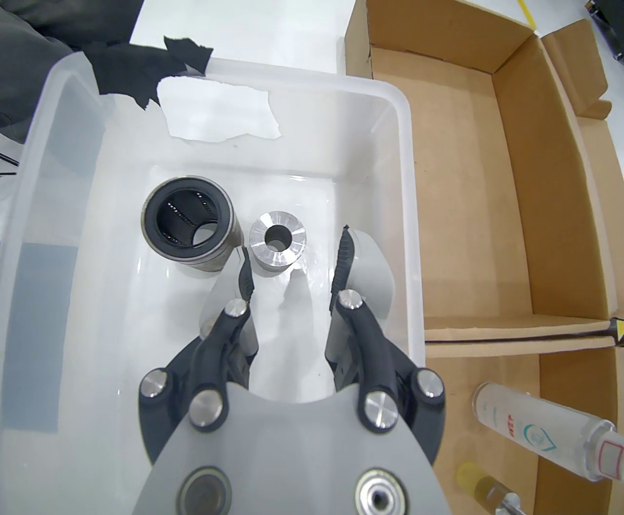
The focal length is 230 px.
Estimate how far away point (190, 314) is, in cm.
18.8
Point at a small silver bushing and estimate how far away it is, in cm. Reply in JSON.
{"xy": [277, 241], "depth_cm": 17.7}
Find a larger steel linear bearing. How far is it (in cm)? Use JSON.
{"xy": [187, 226], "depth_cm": 17.9}
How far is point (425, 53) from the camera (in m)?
0.263
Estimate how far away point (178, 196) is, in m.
0.142
